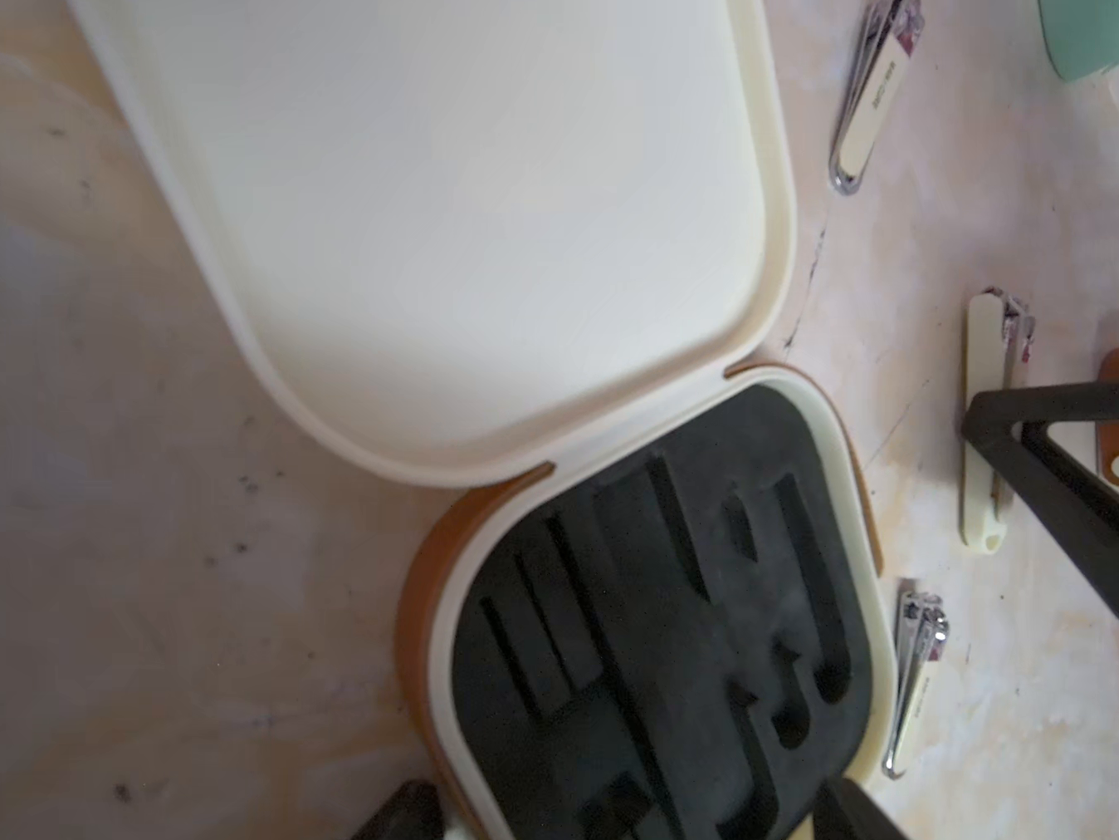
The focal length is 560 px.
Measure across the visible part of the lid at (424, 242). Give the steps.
True span ≈ 12.0 cm
Opposite edges: (189, 242), (792, 242)
Span in the image = 792 - 189 = 603 px
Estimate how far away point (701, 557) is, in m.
0.113
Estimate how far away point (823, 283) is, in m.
0.153
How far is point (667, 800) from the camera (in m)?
0.114
